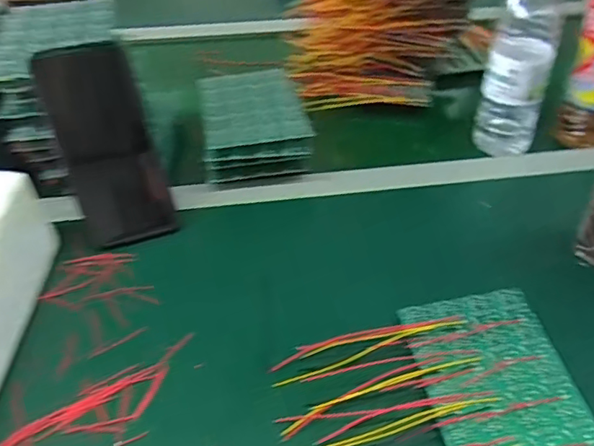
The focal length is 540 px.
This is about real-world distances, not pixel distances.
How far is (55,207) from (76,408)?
0.19 meters

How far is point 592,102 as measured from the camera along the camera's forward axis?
22.06 inches

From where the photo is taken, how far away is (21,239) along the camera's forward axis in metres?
0.47

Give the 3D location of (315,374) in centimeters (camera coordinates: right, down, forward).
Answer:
(1.4, 11.3, 39.0)

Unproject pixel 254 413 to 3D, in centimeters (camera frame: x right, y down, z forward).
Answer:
(-2.9, 13.5, 37.2)

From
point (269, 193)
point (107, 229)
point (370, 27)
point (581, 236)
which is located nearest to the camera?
point (581, 236)

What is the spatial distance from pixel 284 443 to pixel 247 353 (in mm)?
82

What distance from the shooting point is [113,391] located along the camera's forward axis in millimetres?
400

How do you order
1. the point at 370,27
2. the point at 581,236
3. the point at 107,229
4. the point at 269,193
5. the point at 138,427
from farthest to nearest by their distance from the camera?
the point at 370,27
the point at 269,193
the point at 107,229
the point at 581,236
the point at 138,427

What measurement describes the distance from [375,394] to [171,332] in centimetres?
17.6

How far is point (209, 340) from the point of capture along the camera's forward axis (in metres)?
0.43

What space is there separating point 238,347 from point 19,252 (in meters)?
0.19

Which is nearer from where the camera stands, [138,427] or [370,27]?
[138,427]

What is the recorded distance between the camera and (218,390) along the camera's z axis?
0.39 m

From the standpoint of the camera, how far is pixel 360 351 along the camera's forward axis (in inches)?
15.63

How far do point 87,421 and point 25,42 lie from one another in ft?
1.21

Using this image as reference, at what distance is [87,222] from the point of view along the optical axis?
1.680 ft

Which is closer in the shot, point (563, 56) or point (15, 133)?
point (15, 133)

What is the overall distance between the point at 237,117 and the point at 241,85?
0.227 ft

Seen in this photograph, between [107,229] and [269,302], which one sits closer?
[269,302]

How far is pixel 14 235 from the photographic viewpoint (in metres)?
0.45

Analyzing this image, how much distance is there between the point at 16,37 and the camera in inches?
22.53

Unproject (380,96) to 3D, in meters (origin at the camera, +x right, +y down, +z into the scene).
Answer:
(0.108, -0.155, 0.682)
